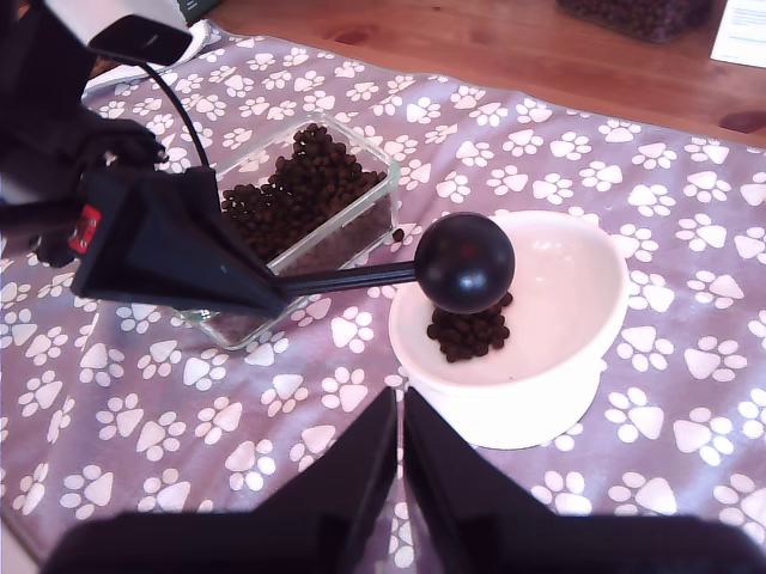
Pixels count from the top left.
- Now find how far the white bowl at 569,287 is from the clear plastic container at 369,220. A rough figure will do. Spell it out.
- six inches
